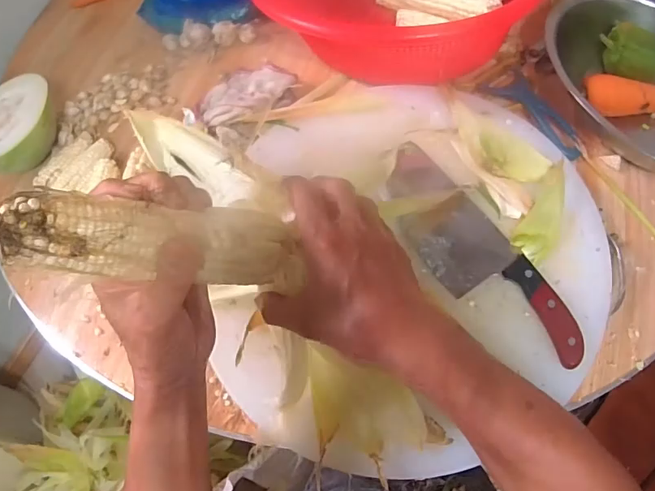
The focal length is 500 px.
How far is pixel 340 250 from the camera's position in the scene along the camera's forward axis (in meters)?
0.33

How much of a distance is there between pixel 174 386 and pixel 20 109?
508 millimetres

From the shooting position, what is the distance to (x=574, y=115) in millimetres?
540

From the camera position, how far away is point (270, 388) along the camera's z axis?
0.46 m

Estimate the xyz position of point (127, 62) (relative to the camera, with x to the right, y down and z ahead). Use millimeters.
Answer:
(-306, -292, 703)

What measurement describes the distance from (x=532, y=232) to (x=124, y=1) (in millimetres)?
796

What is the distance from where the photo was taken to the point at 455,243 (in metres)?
0.47

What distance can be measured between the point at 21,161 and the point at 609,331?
726 mm

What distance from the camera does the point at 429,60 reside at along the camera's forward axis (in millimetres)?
514

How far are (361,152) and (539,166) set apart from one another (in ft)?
0.63

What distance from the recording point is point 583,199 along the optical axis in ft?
1.53

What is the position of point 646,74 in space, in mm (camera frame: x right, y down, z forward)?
(429, -224, 535)

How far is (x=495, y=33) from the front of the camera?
0.52 meters

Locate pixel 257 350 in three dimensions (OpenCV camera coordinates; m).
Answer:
(-0.066, 0.100, 0.468)

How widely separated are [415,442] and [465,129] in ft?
1.05

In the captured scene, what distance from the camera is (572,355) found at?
15.44 inches

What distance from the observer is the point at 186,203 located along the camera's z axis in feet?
0.96

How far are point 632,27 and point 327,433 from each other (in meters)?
0.60
